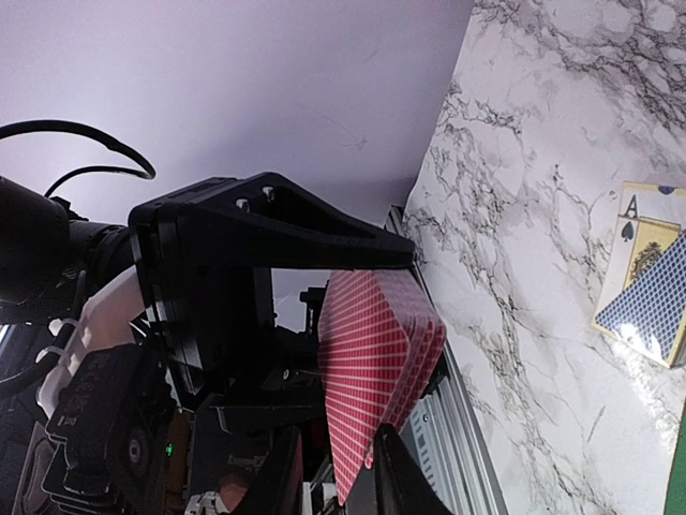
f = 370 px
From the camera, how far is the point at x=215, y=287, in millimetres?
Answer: 141 mm
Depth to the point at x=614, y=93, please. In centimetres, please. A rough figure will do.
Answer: 19 cm
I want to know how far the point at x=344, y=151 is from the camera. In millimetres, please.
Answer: 556 mm
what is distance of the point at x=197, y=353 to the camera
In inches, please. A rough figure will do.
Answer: 5 in
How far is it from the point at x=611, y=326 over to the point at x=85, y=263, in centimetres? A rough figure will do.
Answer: 29 cm
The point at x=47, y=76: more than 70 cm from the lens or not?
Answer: No
